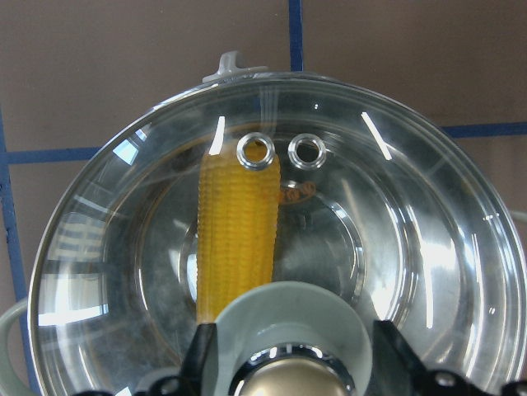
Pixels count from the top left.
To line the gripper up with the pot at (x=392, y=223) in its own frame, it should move 7.0 cm right and 3.4 cm up.
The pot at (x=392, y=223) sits 12.0 cm from the gripper's fingertips.
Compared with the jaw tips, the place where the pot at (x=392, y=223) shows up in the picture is higher.
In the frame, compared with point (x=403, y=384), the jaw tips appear higher.
